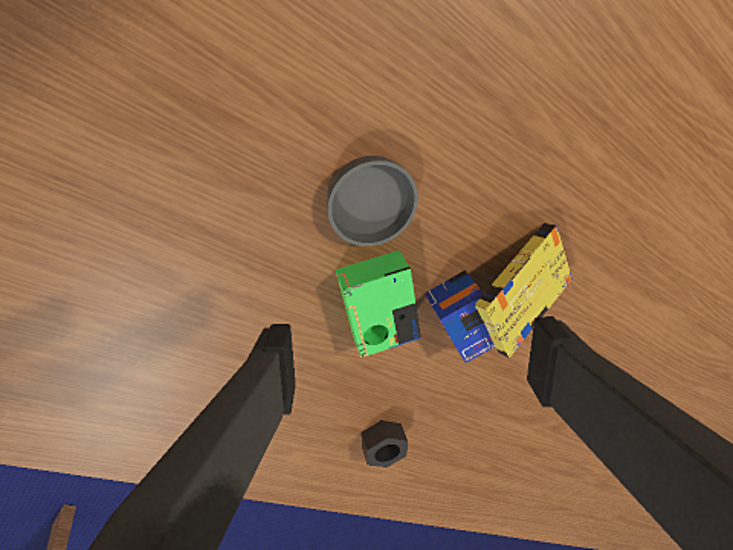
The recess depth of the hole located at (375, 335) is 0.6 in.
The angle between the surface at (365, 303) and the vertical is 90°.
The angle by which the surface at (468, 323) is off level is 0°.
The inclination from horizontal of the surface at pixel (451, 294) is 90°.
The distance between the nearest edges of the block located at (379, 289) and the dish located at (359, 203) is 0.7 in.
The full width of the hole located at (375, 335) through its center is 0.8 in.
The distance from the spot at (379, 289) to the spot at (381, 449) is 8.0 in.
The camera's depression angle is 53°.
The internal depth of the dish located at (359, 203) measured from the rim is 0.4 in.
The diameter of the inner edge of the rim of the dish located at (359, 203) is 2.1 in.
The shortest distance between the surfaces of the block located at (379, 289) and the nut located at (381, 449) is 4.4 in.
